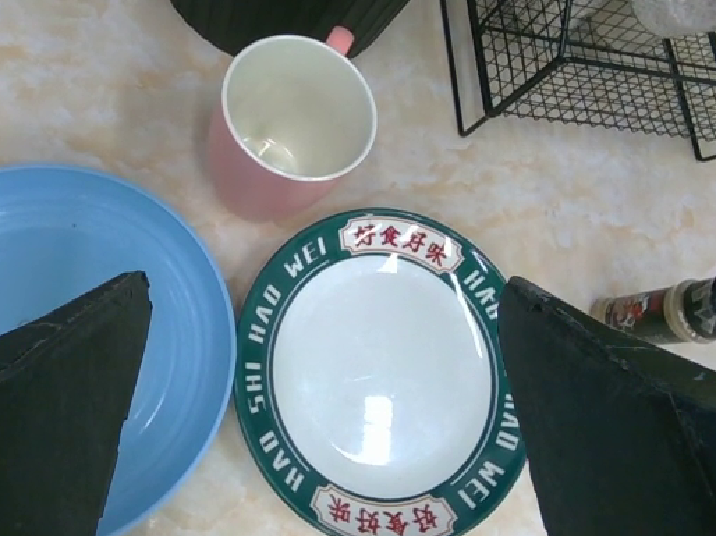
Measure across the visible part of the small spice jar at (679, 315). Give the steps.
Real size ≈ 3.7 cm
Edge pixels: (678, 285), (680, 343)
Size in the image = sqrt((680 - 678)^2 + (343 - 285)^2) = 58 px
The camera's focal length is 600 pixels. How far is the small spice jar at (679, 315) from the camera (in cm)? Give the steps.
Distance = focal length * real size / size in the image = 600 * 3.7 / 58 = 38.3 cm
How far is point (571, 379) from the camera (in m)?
0.105
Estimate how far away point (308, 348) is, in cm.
36.6
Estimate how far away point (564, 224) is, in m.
0.463
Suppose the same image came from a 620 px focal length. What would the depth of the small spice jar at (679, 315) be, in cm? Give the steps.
Distance = focal length * real size / size in the image = 620 * 3.7 / 58 = 39.6 cm
